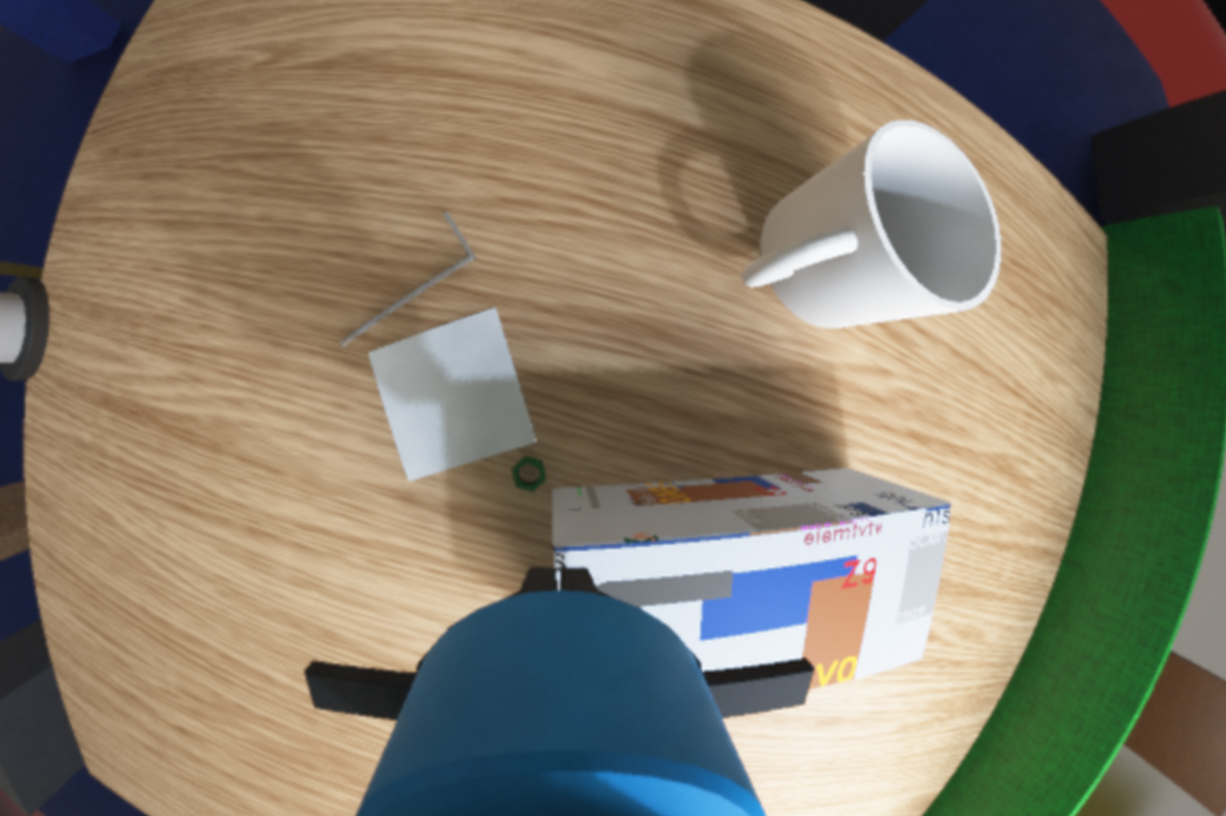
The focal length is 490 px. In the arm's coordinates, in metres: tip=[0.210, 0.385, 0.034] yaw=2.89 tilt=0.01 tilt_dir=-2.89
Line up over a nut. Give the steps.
Nut: pixel (529, 484)
Spot straight below the gripper: (558, 572)
Offset right in the image: about -0.014 m
Offset up in the image: about 0.013 m
Image right, in the arm's axes = (cos(yaw), sin(yaw)) = (cos(2.89), sin(2.89)) = (-0.969, 0.249)
Image up, in the arm's axes = (-sin(yaw), cos(yaw)) = (-0.249, -0.969)
Move = offset right * image right + offset up * image up = -0.014 * (-0.969, 0.249) + 0.013 * (-0.249, -0.969) = (0.010, -0.016) m
New position = tip + move = (0.210, 0.385) + (0.010, -0.016) = (0.220, 0.369) m
Distance to move = sqrt(0.010^2 + (-0.016)^2) = 0.019 m
Lined up to begin with (within 0.02 m)? 0.019 < 0.02, so yes
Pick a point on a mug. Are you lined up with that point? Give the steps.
Mug: pixel (915, 217)
Spot straight below the gripper: (558, 572)
Offset right in the image: about 0.190 m
Offset up in the image: about 0.159 m
Image right, in the arm's axes = (cos(yaw), sin(yaw)) = (cos(2.89), sin(2.89)) = (-0.969, 0.249)
Image up, in the arm's axes = (-sin(yaw), cos(yaw)) = (-0.249, -0.969)
Move = offset right * image right + offset up * image up = 0.190 * (-0.969, 0.249) + 0.159 * (-0.249, -0.969) = (-0.224, -0.107) m
New position = tip + move = (0.210, 0.385) + (-0.224, -0.107) = (-0.014, 0.278) m
Distance to move = sqrt((-0.224)^2 + (-0.107)^2) = 0.248 m
Lined up (within 0.02 m)? 0.248 >= 0.02, so no
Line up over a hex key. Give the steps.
Hex key: pixel (427, 285)
Spot straight below the gripper: (558, 572)
Offset right in the image: about -0.065 m
Offset up in the image: about 0.117 m
Image right, in the arm's axes = (cos(yaw), sin(yaw)) = (cos(2.89), sin(2.89)) = (-0.969, 0.249)
Image up, in the arm's axes = (-sin(yaw), cos(yaw)) = (-0.249, -0.969)
Move = offset right * image right + offset up * image up = -0.065 * (-0.969, 0.249) + 0.117 * (-0.249, -0.969) = (0.034, -0.130) m
New position = tip + move = (0.210, 0.385) + (0.034, -0.130) = (0.244, 0.255) m
Distance to move = sqrt(0.034^2 + (-0.130)^2) = 0.134 m
Lined up to begin with (within 0.02 m)? 0.134 >= 0.02, so no
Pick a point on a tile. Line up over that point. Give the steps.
Tile: pixel (452, 395)
Spot straight below the gripper: (558, 572)
Offset right in the image: about -0.053 m
Offset up in the image: about 0.060 m
Image right, in the arm's axes = (cos(yaw), sin(yaw)) = (cos(2.89), sin(2.89)) = (-0.969, 0.249)
Image up, in the arm's axes = (-sin(yaw), cos(yaw)) = (-0.249, -0.969)
Move = offset right * image right + offset up * image up = -0.053 * (-0.969, 0.249) + 0.060 * (-0.249, -0.969) = (0.036, -0.071) m
New position = tip + move = (0.210, 0.385) + (0.036, -0.071) = (0.246, 0.314) m
Distance to move = sqrt(0.036^2 + (-0.071)^2) = 0.080 m
Lined up to begin with (within 0.02 m)? 0.080 >= 0.02, so no
